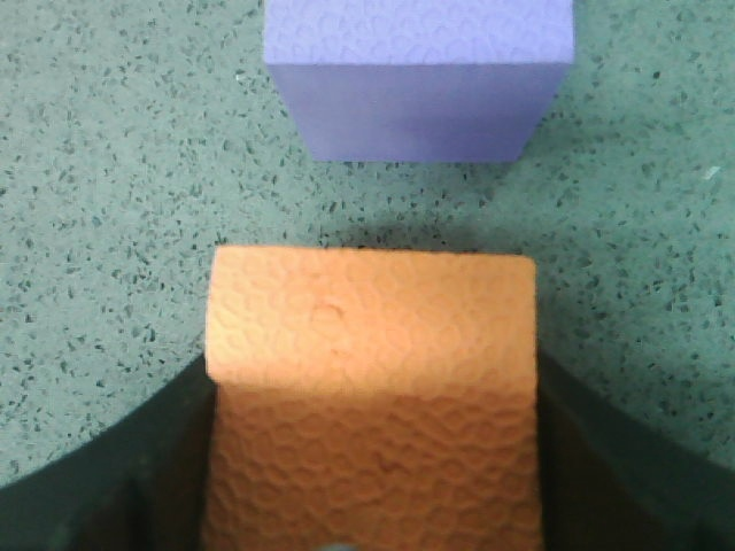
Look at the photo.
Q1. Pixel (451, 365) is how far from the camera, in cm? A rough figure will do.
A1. Roughly 9 cm from the viewpoint.

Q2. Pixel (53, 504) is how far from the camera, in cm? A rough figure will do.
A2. Roughly 6 cm from the viewpoint.

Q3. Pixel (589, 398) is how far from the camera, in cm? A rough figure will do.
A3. Roughly 9 cm from the viewpoint.

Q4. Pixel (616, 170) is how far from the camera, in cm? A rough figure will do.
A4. Roughly 16 cm from the viewpoint.

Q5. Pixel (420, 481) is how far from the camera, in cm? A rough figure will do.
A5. Roughly 9 cm from the viewpoint.

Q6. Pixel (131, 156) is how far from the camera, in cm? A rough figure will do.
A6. Roughly 18 cm from the viewpoint.

